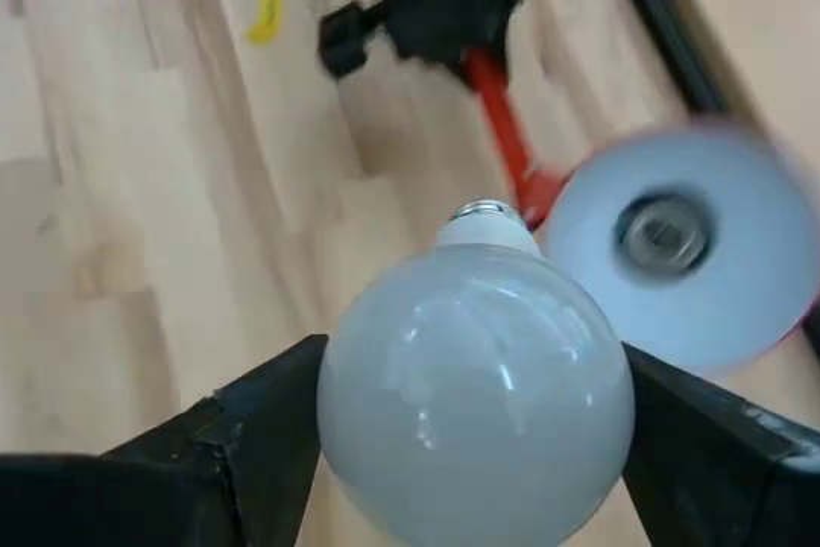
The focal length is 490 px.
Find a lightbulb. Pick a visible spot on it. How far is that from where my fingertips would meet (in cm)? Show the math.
Where the fingertips would meet: at (469, 361), depth ≈ 10.9 cm
Lightbulb: at (477, 395), depth ≈ 7.6 cm
Ahead = object depth − fingertip depth = 7.6 − 10.9 = -3.3 cm
Right of the fingertips ≈ -0.2 cm
Down from the fingertips ≈ 0.0 cm
Straight-line distance = √(ahead² + right² + down²) = √((-3.3)² + (-0.2)² + 0.0²) = 3.3 cm
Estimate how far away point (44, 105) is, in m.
0.327
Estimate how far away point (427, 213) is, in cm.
38.0
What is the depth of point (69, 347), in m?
0.289
